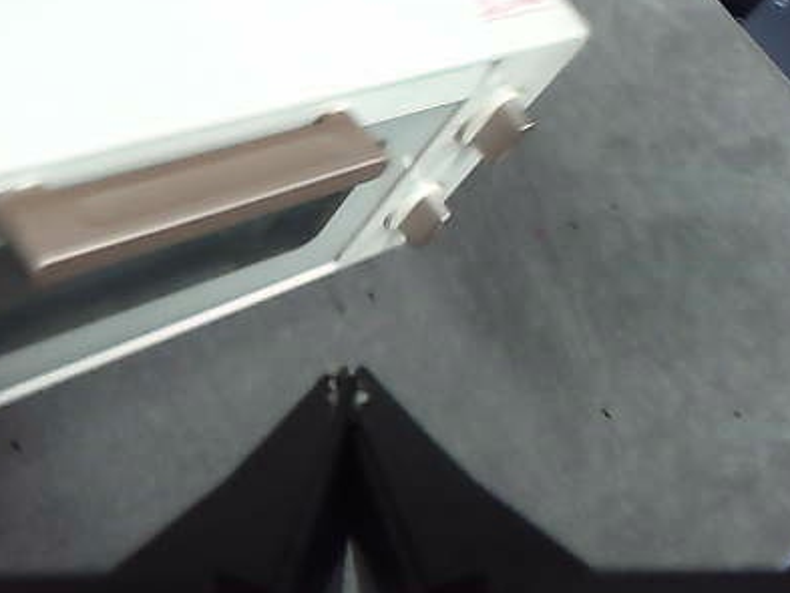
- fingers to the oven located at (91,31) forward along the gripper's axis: 18.5 cm
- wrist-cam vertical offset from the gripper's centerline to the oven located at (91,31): up: 2.4 cm
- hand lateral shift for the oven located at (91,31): left: 8.2 cm
